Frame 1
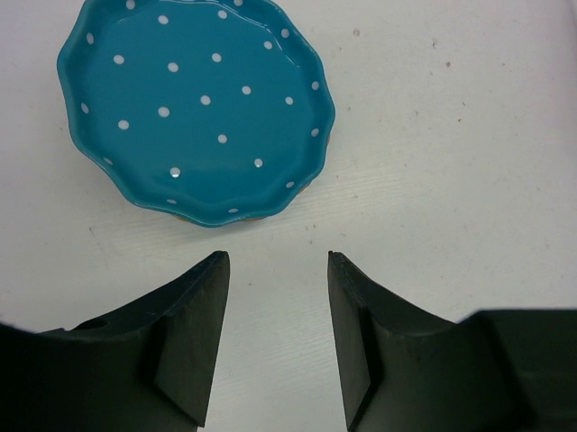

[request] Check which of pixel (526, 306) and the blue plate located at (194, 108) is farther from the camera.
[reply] pixel (526, 306)
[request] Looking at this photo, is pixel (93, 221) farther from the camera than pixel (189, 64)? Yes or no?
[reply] yes
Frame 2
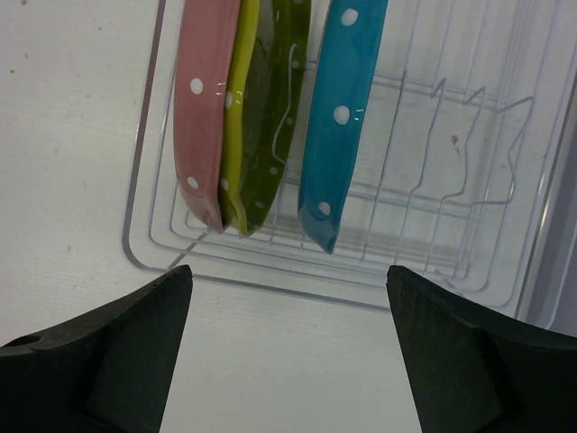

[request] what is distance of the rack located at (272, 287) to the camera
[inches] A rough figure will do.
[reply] 14
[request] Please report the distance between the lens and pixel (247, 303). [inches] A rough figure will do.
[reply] 14
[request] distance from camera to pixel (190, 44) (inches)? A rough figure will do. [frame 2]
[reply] 6
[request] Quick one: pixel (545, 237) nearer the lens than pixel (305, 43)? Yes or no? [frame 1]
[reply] no
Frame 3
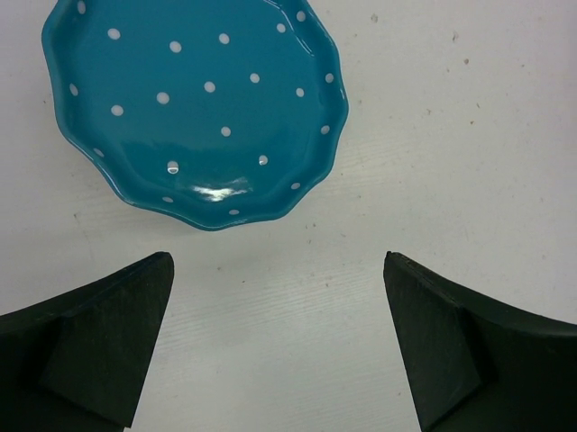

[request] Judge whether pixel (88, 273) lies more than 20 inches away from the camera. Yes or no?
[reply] no
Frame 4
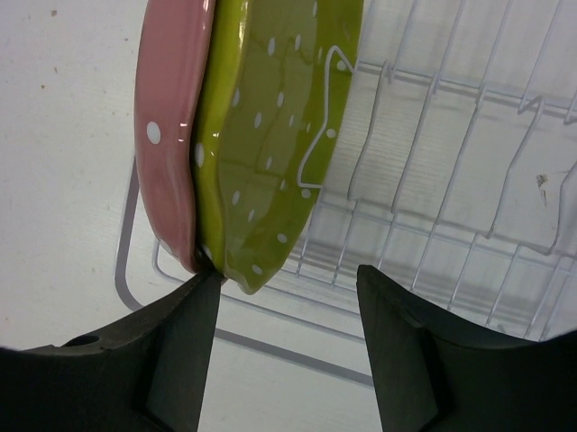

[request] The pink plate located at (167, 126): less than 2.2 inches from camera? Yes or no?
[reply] no
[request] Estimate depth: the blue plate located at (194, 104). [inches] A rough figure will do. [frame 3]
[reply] 9
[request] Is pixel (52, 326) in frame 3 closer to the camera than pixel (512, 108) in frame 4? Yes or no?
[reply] yes
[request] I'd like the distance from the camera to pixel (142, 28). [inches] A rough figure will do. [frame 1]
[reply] 10
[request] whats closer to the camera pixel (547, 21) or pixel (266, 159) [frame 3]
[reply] pixel (266, 159)
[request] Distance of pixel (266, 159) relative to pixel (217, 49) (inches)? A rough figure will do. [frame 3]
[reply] 3
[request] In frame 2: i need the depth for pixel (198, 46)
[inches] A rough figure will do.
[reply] 6
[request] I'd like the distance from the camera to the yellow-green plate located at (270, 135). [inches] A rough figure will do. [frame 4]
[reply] 7
